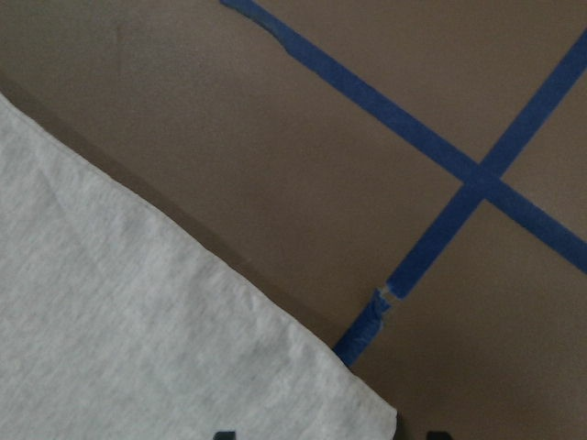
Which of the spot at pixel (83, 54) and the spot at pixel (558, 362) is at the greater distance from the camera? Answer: the spot at pixel (83, 54)
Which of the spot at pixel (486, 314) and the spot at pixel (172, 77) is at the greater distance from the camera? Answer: the spot at pixel (172, 77)
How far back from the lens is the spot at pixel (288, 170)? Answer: 18.6 cm
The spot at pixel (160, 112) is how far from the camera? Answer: 19.5 cm
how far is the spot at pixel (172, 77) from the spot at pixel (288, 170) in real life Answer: 7.0 cm
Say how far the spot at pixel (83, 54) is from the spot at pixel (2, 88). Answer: 4.4 cm
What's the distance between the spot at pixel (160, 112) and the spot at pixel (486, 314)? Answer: 16.6 cm
